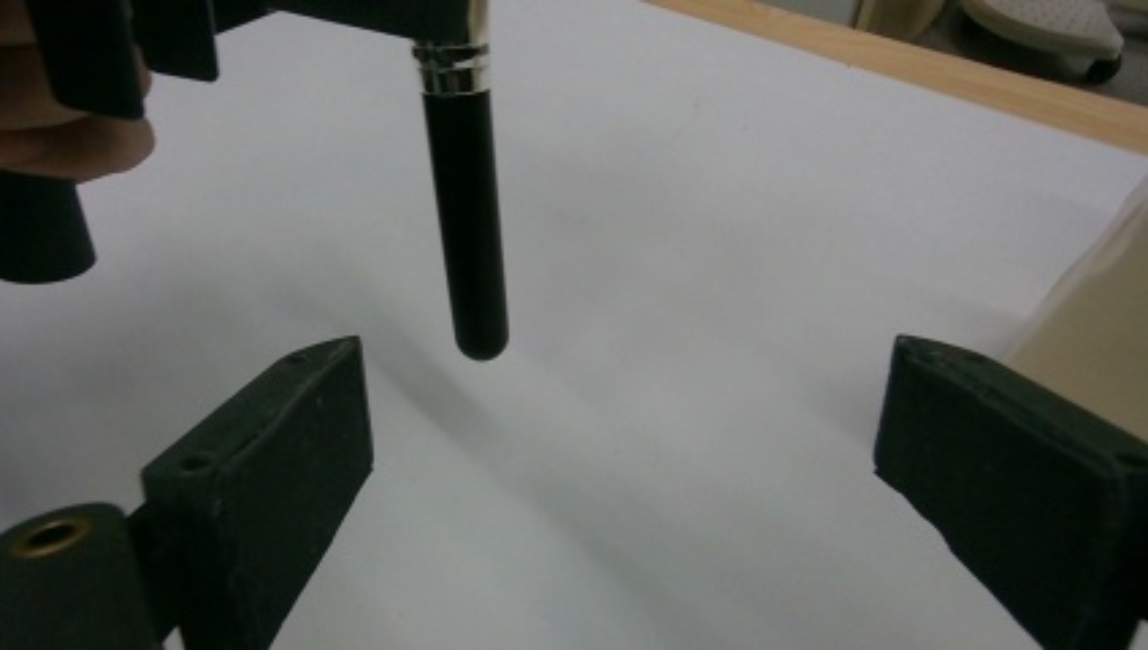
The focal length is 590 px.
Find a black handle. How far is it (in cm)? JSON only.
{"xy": [461, 128], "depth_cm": 13.4}
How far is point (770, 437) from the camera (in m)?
0.206
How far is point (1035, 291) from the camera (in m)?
0.242
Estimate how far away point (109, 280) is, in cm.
28.0
